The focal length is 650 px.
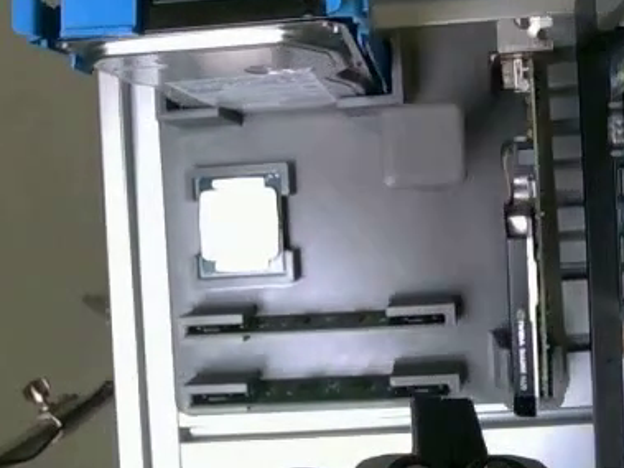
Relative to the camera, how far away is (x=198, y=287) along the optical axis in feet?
1.21

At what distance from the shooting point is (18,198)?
134.7cm

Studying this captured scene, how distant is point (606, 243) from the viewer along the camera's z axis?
0.32 metres

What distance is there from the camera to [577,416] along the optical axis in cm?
34.5

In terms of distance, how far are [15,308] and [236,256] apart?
1.14 metres

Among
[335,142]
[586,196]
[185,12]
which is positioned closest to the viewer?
[185,12]

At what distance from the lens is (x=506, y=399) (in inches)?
13.56

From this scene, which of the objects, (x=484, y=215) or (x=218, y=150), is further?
(x=218, y=150)

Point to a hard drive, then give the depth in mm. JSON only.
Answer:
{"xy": [232, 65], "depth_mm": 246}

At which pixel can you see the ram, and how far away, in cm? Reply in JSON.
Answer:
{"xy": [320, 386], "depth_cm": 36.0}

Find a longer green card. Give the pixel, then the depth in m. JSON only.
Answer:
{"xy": [524, 219], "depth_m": 0.265}

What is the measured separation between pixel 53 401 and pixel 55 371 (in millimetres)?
790

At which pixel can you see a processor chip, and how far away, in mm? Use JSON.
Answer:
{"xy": [246, 223], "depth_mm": 355}

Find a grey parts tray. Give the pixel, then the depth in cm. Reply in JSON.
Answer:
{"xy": [428, 219], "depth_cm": 34.8}

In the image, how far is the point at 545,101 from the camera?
10.55 inches

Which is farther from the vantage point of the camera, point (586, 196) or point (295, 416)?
point (295, 416)

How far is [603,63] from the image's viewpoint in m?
0.32

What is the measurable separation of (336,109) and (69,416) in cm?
40.3

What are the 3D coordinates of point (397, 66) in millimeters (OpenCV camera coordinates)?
(42, -83, 313)

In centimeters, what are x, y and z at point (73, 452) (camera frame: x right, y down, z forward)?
(-45.2, 41.4, 134.0)

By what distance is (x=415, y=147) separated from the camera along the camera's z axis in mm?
212

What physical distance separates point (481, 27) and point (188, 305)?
8.84 inches
